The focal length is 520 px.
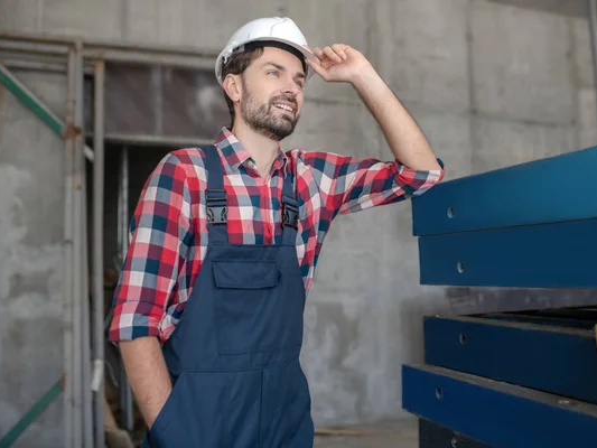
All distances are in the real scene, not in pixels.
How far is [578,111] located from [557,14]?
3.05 ft

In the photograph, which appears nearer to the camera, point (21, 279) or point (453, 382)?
point (453, 382)

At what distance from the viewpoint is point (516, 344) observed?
120 centimetres

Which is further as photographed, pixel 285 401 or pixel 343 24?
pixel 343 24

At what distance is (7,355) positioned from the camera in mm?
3295

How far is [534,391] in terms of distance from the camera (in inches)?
44.0

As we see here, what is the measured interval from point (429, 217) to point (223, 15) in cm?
295

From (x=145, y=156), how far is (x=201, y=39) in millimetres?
2097

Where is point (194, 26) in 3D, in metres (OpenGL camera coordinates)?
(-0.75, 1.43, -3.76)

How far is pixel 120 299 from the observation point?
1.29m

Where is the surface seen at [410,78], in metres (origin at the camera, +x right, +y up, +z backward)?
(0.92, 1.19, -4.23)

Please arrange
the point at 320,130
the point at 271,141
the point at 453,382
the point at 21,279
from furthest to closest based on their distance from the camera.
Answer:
the point at 320,130 > the point at 21,279 > the point at 271,141 > the point at 453,382

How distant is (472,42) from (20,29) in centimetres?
349

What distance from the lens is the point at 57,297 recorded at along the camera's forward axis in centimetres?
340

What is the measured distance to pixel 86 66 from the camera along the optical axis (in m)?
3.56

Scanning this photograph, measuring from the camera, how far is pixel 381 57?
13.7 feet

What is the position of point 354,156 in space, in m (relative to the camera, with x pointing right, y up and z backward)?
(0.44, 0.53, -4.04)

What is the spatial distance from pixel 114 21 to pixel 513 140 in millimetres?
3345

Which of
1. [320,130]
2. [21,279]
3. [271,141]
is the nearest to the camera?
[271,141]

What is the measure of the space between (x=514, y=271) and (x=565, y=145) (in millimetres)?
4057

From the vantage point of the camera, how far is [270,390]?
4.42ft

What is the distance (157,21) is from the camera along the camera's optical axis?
12.1ft

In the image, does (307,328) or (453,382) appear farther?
(307,328)
